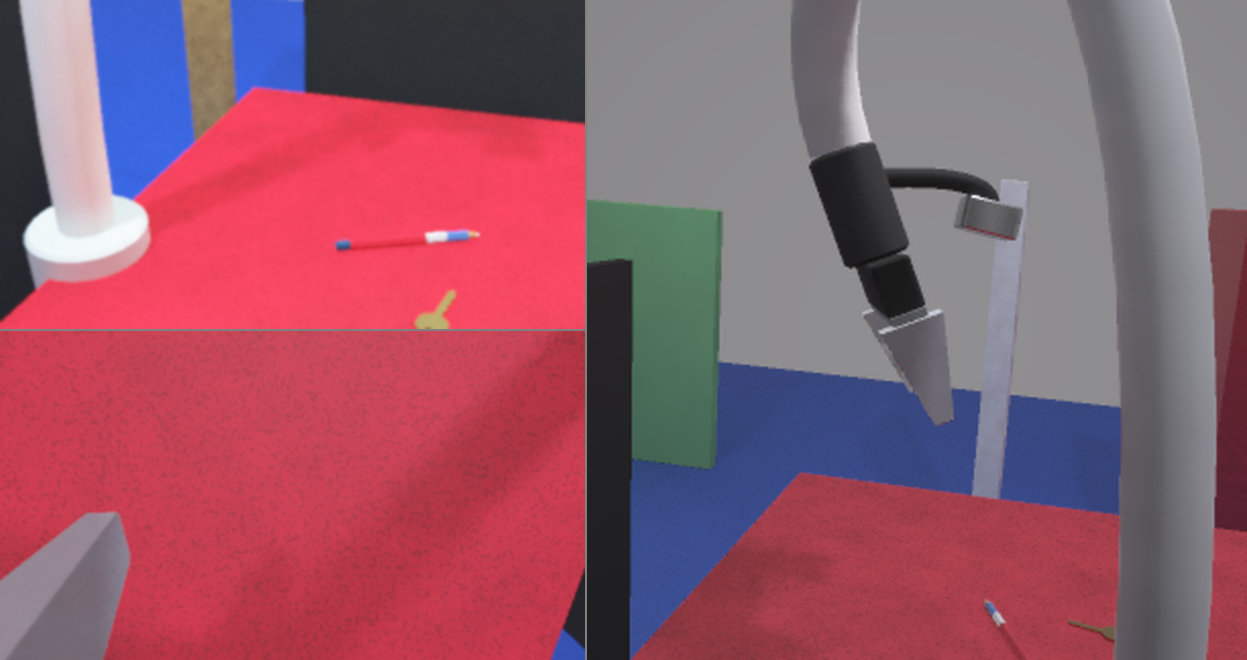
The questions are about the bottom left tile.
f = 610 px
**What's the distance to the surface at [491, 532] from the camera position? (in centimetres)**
34.1 cm

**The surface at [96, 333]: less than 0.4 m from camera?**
yes

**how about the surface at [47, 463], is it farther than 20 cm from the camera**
yes

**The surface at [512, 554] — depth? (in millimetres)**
344 mm

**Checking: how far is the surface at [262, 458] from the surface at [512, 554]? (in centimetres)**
15.4 cm

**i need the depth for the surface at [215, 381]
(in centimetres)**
32.2 cm

